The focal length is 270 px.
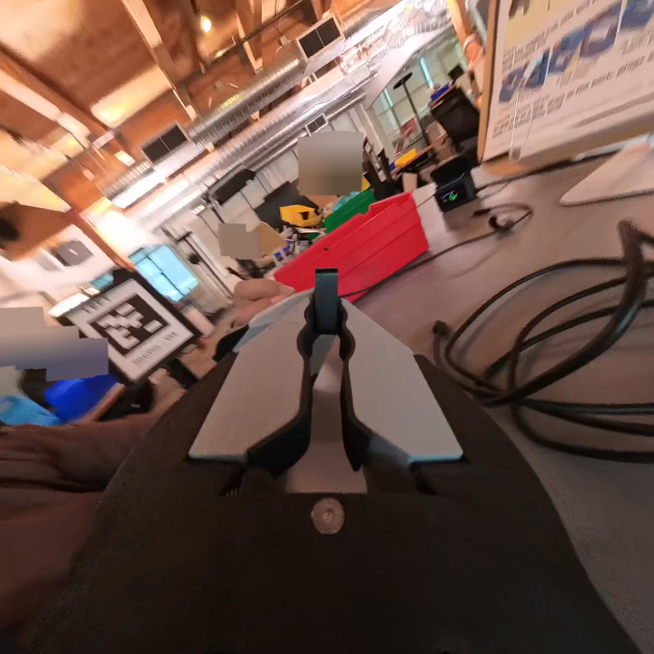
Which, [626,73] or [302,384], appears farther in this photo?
[626,73]

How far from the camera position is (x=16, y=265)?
174.18 inches

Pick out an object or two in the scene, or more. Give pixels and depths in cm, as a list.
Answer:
- marker board (130, 325): 81.3 cm
- coil (530, 354): 19.9 cm
- poster board (566, 71): 26.1 cm
- red bin (371, 244): 45.6 cm

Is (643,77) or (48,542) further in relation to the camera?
(48,542)

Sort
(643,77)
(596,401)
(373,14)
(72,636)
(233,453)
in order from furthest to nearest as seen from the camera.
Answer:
(373,14) > (643,77) > (596,401) > (233,453) > (72,636)

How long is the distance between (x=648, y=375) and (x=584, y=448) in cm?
5.9

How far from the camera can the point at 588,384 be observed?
0.529 ft

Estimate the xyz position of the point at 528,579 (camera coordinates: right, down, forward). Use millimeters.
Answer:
(31, 39, 43)

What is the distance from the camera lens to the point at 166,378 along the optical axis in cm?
452.0

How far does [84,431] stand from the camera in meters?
0.382

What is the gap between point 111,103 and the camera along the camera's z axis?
11.809 ft

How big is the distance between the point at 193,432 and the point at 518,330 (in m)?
0.247

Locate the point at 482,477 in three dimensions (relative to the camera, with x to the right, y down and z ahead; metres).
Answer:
(0.034, 0.033, 0.060)

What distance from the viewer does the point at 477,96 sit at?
3.622m

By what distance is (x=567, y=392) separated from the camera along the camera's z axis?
164 millimetres

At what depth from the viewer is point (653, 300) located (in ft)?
0.572

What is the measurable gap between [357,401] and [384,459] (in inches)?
0.63

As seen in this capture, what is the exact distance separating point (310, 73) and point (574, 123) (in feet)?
18.094
